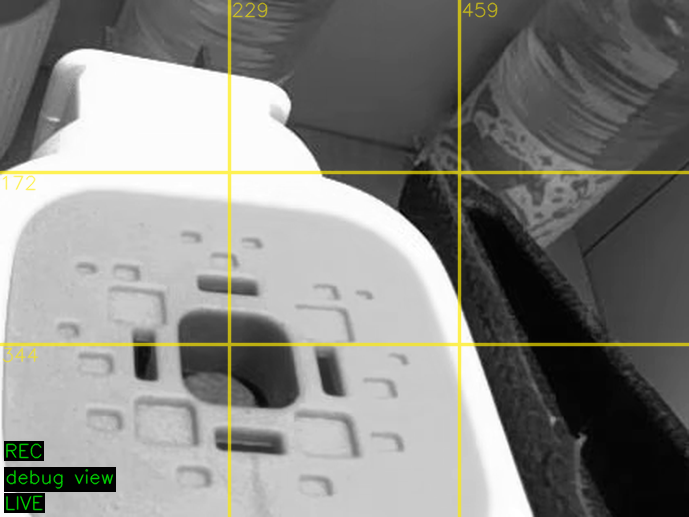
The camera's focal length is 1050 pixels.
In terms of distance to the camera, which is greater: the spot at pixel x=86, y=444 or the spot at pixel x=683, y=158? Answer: spot at pixel x=683, y=158
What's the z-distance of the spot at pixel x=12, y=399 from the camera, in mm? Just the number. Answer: 73
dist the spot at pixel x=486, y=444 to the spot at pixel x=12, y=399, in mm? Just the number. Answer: 37
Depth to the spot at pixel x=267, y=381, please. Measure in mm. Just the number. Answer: 88
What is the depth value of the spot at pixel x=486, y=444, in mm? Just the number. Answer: 87
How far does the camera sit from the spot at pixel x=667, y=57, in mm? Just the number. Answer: 387
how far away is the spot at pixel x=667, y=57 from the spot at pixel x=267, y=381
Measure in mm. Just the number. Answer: 328
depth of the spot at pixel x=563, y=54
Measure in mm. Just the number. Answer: 401
